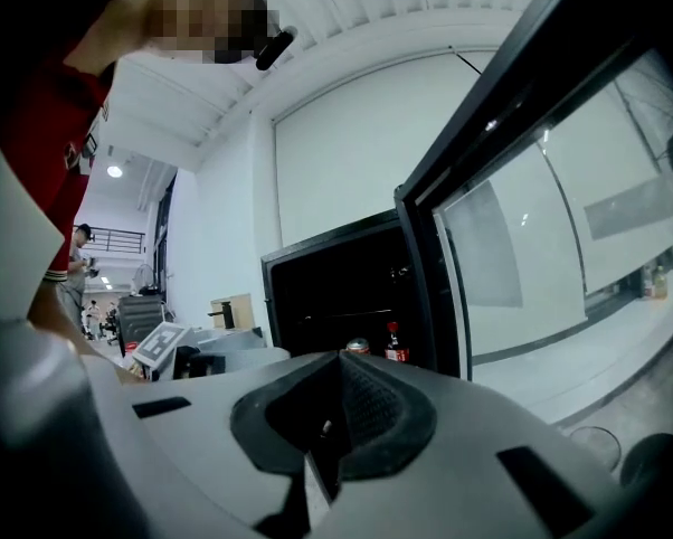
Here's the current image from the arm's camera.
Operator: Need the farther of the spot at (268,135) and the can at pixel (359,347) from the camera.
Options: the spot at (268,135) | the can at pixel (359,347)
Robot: the spot at (268,135)
